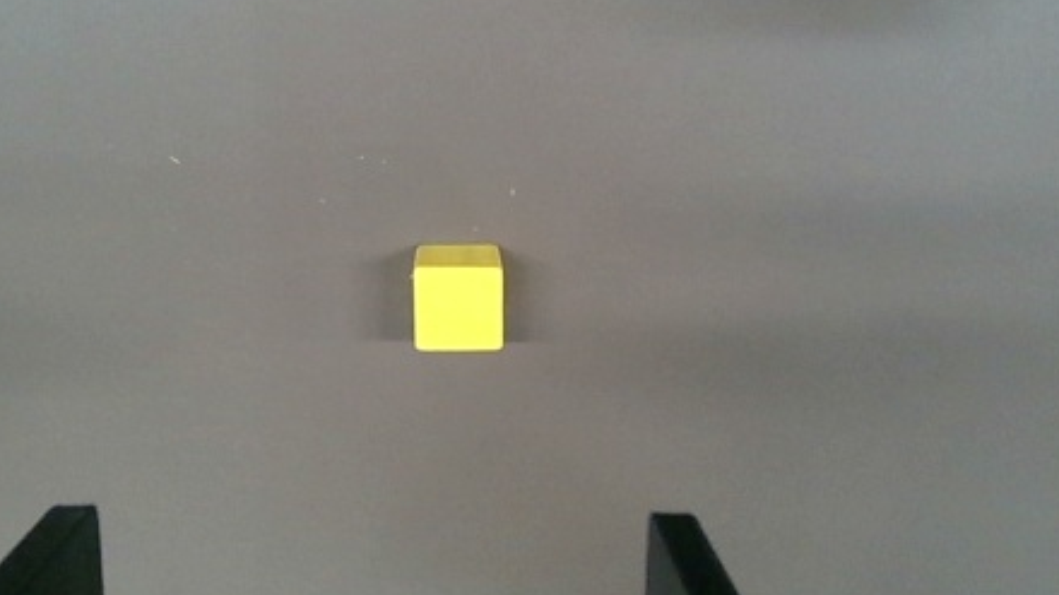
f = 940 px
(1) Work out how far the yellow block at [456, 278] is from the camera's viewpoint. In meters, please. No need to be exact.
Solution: It's 0.51 m away.
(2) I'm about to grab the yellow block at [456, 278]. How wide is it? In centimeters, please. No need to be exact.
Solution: The yellow block at [456, 278]: about 5 cm.
